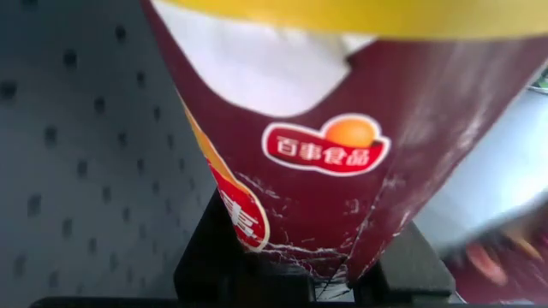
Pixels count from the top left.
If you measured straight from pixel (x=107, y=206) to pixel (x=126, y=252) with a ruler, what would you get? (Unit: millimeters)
about 49 mm
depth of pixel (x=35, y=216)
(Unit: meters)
about 0.136 m
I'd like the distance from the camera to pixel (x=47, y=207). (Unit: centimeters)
about 13.9 cm
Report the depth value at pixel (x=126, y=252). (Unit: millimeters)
about 199 mm
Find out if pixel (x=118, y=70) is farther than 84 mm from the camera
yes
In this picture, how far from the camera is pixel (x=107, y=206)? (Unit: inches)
about 6.7 in
